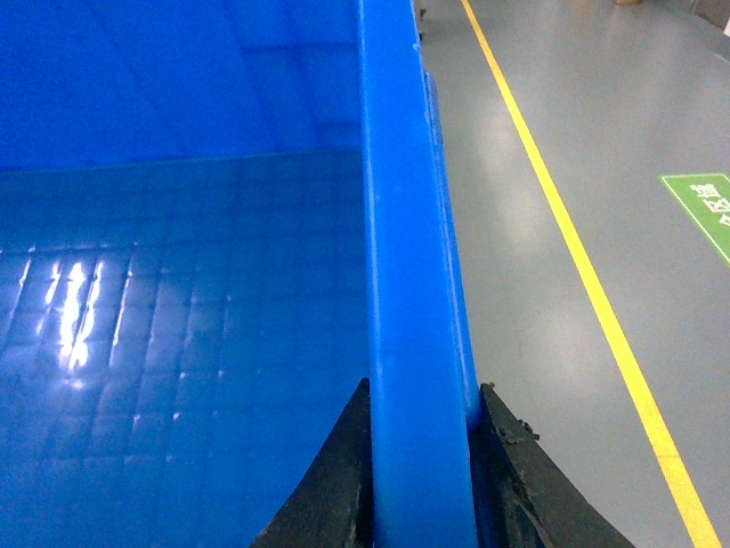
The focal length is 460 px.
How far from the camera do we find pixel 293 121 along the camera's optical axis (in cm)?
27.4

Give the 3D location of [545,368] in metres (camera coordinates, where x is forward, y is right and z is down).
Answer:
(1.283, 0.487, 0.233)

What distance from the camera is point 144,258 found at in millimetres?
279

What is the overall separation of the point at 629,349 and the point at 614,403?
19.3 cm

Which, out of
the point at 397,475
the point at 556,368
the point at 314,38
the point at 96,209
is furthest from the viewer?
the point at 556,368

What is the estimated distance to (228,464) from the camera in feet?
0.726

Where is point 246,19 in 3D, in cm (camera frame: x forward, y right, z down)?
(20.8, -5.7, -12.1)

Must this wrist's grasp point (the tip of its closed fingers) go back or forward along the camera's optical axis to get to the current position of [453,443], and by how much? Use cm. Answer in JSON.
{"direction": "back", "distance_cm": 2.9}

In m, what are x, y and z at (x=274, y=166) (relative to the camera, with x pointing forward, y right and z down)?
(0.296, -0.063, -0.077)

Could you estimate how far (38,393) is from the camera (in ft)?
0.807

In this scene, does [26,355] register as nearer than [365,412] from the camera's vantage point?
No

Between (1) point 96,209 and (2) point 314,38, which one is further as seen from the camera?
(1) point 96,209

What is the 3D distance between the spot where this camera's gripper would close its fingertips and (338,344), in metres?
0.146

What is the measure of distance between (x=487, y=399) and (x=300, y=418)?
6.37 inches

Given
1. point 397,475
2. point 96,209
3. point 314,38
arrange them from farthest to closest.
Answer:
point 96,209
point 314,38
point 397,475

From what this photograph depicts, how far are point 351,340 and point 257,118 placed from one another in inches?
5.67

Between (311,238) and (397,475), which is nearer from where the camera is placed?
(397,475)

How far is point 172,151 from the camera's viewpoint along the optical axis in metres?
0.298

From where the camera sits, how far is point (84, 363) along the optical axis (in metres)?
0.253

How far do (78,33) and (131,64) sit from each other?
0.079ft

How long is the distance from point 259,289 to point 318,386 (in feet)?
0.224

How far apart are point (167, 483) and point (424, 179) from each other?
0.204 metres

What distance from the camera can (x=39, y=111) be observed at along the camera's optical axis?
0.866ft

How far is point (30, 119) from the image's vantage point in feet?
0.884

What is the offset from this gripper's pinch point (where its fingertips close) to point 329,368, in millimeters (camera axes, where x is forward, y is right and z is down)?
(138, -31, 20)

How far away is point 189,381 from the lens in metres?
0.242

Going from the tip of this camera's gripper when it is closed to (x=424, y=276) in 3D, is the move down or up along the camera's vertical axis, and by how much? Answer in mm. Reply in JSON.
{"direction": "up", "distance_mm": 24}
